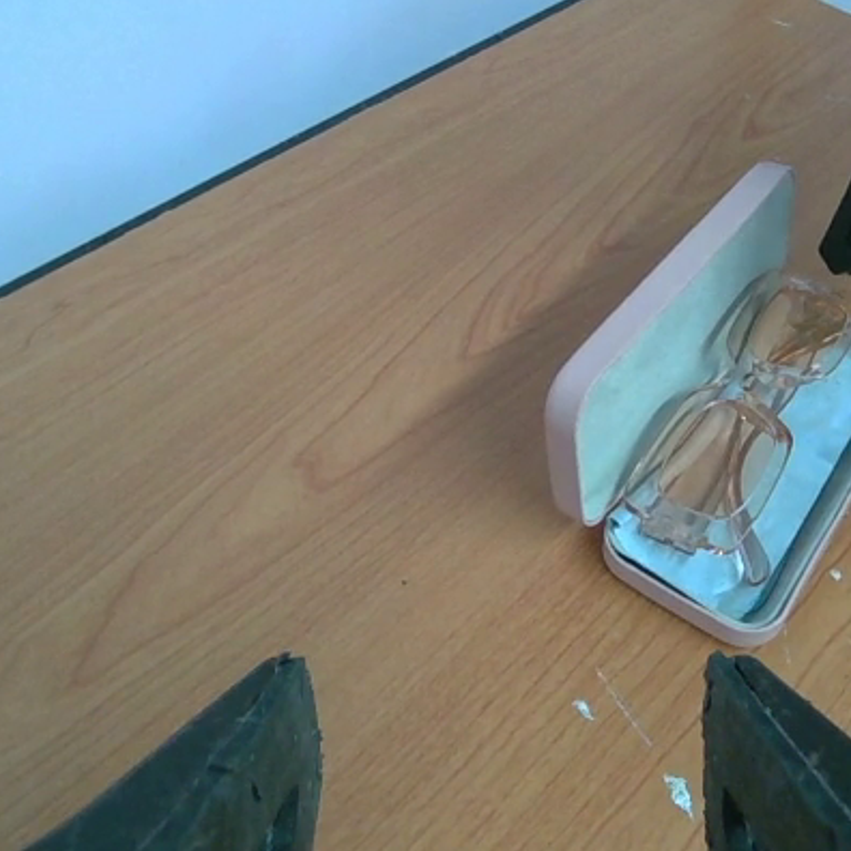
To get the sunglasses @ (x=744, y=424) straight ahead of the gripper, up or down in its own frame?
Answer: down
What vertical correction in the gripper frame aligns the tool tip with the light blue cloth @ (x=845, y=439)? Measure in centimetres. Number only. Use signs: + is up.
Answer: -8.1
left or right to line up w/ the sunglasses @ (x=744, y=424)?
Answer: right
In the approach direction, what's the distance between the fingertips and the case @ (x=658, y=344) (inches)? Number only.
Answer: 7.7
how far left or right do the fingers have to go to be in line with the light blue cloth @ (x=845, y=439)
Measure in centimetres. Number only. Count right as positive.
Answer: 13.5
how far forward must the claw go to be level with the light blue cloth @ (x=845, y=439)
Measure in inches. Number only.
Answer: 8.9
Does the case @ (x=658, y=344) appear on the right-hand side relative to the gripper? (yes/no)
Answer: Yes
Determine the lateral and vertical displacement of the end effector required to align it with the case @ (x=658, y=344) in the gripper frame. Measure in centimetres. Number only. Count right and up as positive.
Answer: (5.1, -3.0)
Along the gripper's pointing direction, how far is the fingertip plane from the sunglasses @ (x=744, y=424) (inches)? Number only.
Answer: 8.4
